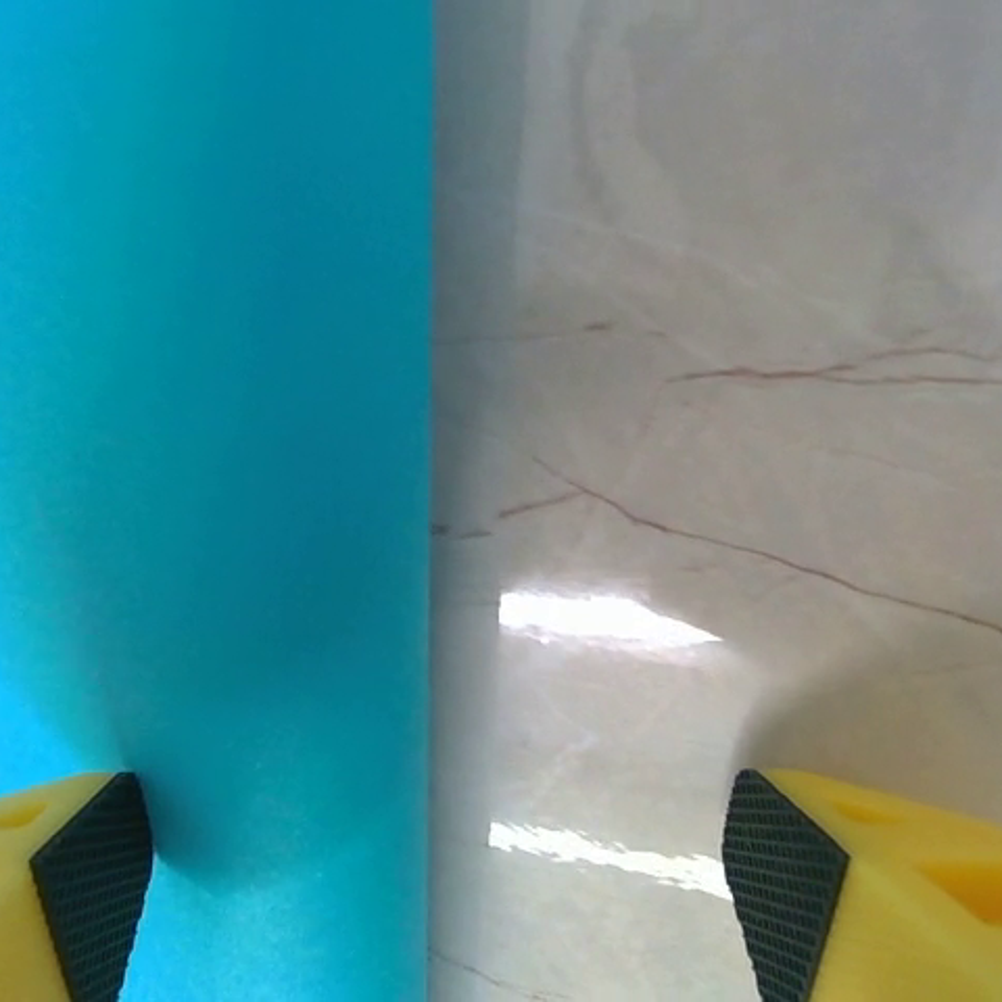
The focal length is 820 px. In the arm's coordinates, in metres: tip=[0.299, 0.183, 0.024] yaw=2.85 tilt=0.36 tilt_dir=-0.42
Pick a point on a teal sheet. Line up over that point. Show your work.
Teal sheet: pixel (101, 249)
Spot straight below the gripper: (472, 738)
Error right in the image ≈ -0.033 m
Error up in the image ≈ 0.061 m
Image right, in the arm's axes = (cos(yaw), sin(yaw)) = (cos(2.85), sin(2.85)) = (-0.958, 0.287)
Image up, in the arm's axes = (-sin(yaw), cos(yaw)) = (-0.287, -0.958)
Move = error right · image right + error up · image up = -0.033 · (-0.958, 0.287) + 0.061 · (-0.287, -0.958) = (0.014, -0.068) m
New position = tip + move = (0.299, 0.183) + (0.014, -0.068) = (0.313, 0.115) m
Length of the move = √(0.014² + (-0.068)²) = 0.069 m
Lined up to begin with (within 0.02 m)? 0.069 ≥ 0.02, so no
